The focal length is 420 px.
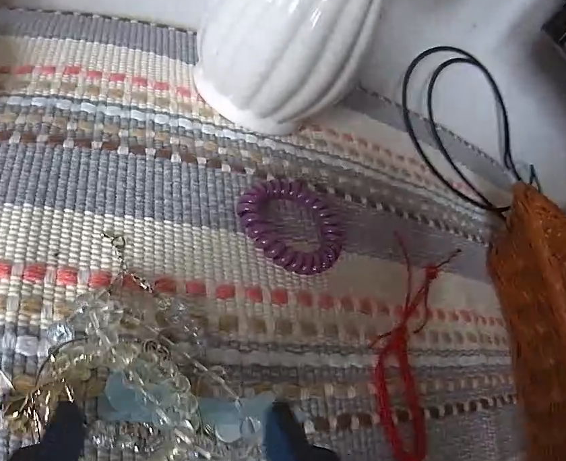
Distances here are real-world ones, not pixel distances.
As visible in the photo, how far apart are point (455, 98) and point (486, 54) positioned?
0.058 m

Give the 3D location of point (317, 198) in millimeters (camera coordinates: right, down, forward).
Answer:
(19, -17, 219)

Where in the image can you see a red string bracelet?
[402, 380]

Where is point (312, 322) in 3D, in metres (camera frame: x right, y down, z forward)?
(0.014, 0.040, 0.183)

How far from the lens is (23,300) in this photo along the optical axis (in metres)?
0.122

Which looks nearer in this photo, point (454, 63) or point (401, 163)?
point (401, 163)

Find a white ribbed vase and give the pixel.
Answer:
[294,34]

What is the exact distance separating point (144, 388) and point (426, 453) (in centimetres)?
14.5

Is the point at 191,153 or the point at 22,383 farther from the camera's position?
the point at 191,153

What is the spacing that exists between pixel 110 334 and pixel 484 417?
0.218 m

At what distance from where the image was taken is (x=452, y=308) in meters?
0.247

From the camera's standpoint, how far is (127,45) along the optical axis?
0.742 feet

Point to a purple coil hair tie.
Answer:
(289, 225)

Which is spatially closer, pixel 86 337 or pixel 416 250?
pixel 86 337

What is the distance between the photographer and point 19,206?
5.51 inches

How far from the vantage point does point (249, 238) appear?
0.191 m

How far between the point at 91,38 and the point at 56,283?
0.164m

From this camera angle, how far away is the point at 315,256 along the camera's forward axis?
7.79 inches

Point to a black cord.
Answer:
(456, 109)

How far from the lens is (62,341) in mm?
122

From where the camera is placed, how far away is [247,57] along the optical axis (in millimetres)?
191
